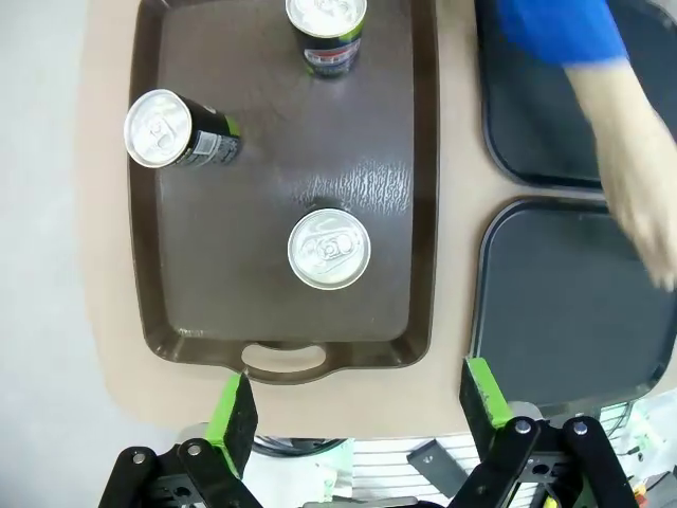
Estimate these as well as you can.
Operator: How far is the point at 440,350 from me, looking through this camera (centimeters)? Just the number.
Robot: 38.6
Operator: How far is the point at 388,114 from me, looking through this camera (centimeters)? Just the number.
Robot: 33.2
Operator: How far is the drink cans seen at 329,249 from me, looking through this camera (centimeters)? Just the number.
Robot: 23.5
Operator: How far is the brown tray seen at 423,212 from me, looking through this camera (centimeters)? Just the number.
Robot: 34.6
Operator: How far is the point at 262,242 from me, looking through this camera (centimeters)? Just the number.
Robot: 35.7
